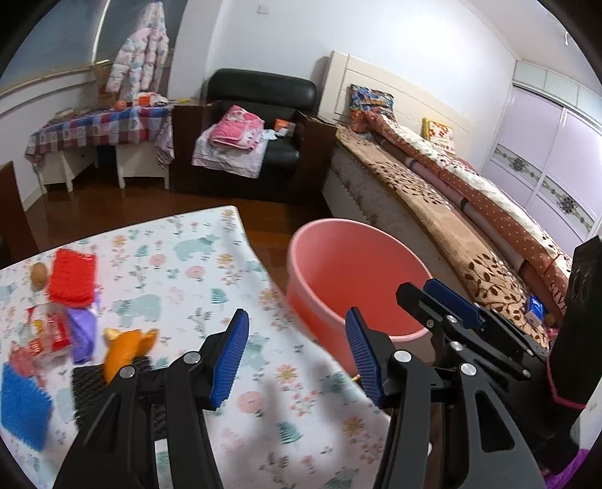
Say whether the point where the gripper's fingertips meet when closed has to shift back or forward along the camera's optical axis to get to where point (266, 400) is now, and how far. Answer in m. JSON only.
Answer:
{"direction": "forward", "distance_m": 0.050}

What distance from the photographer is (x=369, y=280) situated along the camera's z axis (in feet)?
1.372

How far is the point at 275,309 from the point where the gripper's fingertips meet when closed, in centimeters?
12.9

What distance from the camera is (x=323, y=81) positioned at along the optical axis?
1.433m

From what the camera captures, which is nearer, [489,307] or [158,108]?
[489,307]

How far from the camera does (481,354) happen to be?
0.270 ft

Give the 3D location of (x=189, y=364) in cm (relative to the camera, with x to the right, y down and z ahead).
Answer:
(-3.9, 3.9, 7.0)

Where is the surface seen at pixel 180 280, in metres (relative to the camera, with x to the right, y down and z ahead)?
(-0.144, 0.031, 0.254)

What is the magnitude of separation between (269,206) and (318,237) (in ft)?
3.430

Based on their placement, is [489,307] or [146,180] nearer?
[489,307]

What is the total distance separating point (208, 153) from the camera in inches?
42.01

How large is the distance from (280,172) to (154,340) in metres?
1.204

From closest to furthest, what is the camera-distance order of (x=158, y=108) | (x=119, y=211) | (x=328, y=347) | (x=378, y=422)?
(x=378, y=422), (x=328, y=347), (x=158, y=108), (x=119, y=211)

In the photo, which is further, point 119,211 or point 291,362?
point 119,211

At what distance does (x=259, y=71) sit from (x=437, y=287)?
1.932 meters

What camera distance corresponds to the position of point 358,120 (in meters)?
1.396

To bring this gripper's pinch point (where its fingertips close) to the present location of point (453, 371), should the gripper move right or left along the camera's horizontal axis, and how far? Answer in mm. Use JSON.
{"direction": "right", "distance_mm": 66}

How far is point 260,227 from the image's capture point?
119.0 centimetres

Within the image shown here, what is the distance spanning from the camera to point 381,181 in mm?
807

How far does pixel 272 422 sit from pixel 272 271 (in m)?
0.828

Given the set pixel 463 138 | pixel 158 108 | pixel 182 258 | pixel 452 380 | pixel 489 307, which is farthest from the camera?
pixel 463 138

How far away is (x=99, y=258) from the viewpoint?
0.231m

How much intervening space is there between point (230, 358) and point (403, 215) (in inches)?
28.96

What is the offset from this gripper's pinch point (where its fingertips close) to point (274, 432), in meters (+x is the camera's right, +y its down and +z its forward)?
(-0.021, 0.119, 0.027)

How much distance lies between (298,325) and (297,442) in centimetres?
12.5

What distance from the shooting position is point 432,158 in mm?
846

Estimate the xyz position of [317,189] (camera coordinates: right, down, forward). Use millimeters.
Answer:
(112, -403, 1366)
